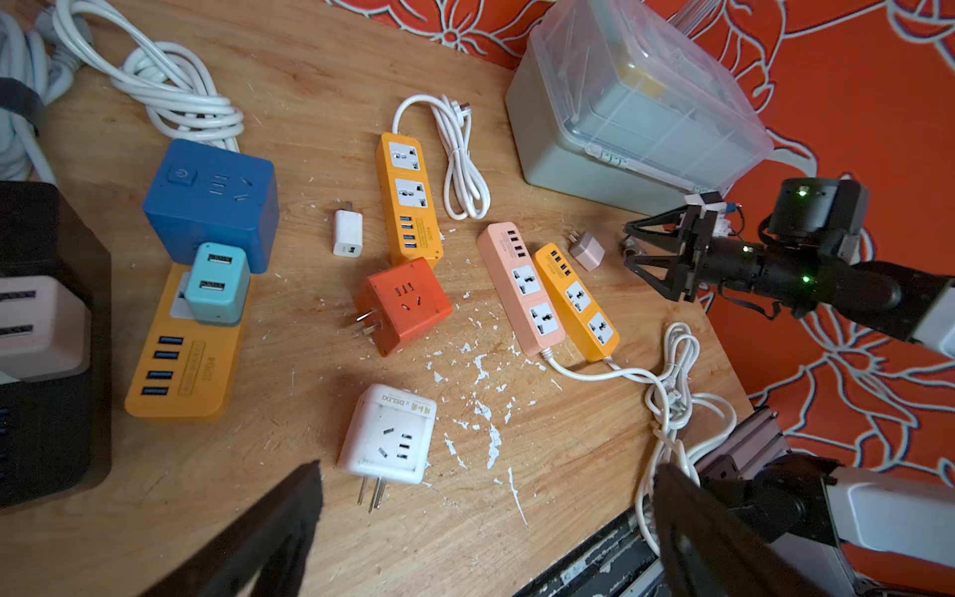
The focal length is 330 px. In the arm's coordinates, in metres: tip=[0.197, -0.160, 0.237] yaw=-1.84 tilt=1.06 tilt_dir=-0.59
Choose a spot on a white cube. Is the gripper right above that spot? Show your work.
White cube: pixel (390, 437)
Where the gripper would land: (343, 482)
Error right in the picture: about 0.017 m
Error up in the picture: about 0.026 m
Picture right, in the arm's axes = (cos(yaw), sin(yaw)) = (cos(-1.84), sin(-1.84)) = (-0.266, -0.964)
Picture up, in the arm's axes = (-sin(yaw), cos(yaw)) = (0.964, -0.266)
Move = error right * picture right + error up * picture up = 0.017 * (-0.266, -0.964) + 0.026 * (0.964, -0.266) = (0.021, -0.023) m
New position = tip + move = (0.197, -0.160) + (0.021, -0.023) = (0.218, -0.183) m
Distance to move = sqrt(0.021^2 + (-0.023)^2) = 0.031 m
Lined up (within 0.02 m)? 0.031 >= 0.02, so no
